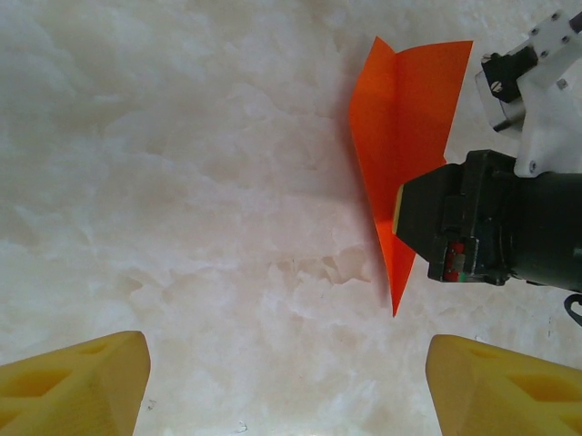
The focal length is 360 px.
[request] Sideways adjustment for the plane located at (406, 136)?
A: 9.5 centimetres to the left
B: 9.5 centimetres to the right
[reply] B: 9.5 centimetres to the right
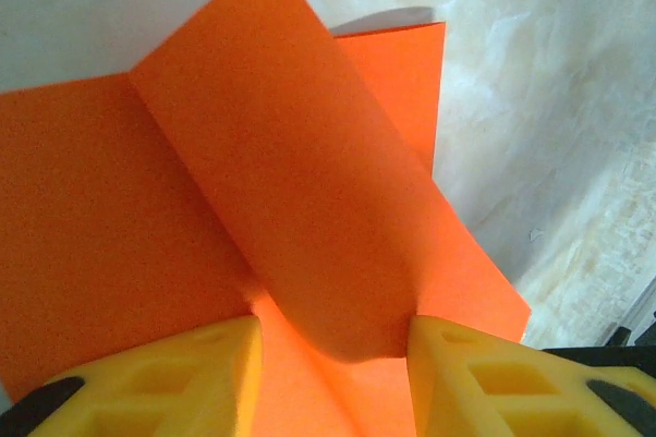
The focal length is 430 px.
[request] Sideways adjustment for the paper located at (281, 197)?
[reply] 0.9 centimetres to the left.
